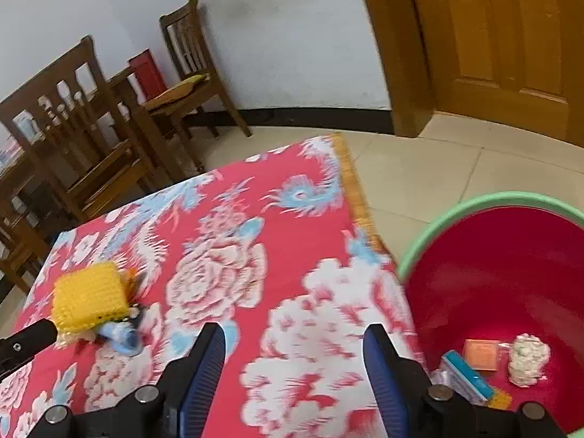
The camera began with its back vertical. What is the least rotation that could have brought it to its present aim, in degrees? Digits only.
38
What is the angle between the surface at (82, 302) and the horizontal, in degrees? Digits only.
28
